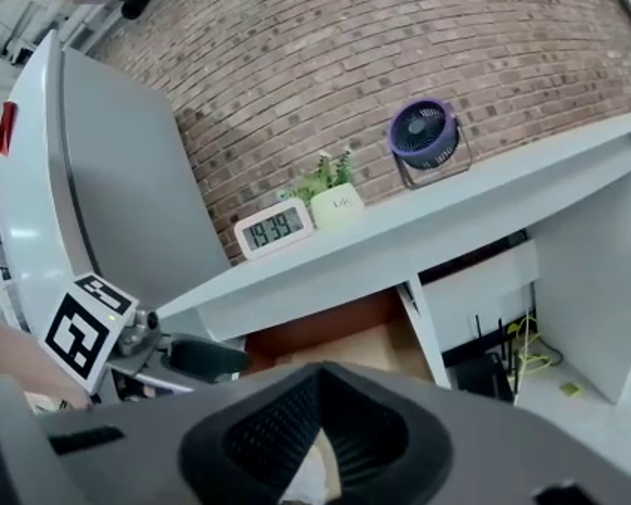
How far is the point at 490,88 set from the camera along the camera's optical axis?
2.016 feet

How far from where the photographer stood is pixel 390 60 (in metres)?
0.658

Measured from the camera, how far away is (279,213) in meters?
0.397

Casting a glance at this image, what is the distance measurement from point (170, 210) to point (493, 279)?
1060 mm

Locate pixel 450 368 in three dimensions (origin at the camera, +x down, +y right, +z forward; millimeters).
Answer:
(462, 531, 750)

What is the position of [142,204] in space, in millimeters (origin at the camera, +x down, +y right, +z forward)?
(-124, -452, 500)

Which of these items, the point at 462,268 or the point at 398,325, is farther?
the point at 462,268

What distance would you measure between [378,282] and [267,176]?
2.222ft

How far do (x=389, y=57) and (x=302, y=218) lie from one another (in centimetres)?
77.0

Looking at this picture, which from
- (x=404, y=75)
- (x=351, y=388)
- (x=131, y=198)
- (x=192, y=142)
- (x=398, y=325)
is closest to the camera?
(x=351, y=388)

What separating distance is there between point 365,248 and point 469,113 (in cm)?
81.7

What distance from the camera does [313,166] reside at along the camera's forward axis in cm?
78.1

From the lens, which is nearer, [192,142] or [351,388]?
[351,388]

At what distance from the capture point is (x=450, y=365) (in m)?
0.770

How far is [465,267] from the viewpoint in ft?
2.178

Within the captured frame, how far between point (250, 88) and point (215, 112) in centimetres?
17.4

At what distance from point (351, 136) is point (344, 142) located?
3.4cm

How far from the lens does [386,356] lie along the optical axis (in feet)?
1.130

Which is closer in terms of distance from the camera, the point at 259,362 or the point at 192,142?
the point at 259,362

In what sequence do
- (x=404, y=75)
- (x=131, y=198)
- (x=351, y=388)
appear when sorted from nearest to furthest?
(x=351, y=388) < (x=131, y=198) < (x=404, y=75)

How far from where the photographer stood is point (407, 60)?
64.8cm

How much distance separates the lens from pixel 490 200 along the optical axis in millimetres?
235

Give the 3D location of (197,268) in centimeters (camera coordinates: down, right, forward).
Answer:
(4.9, -35.7, 63.6)
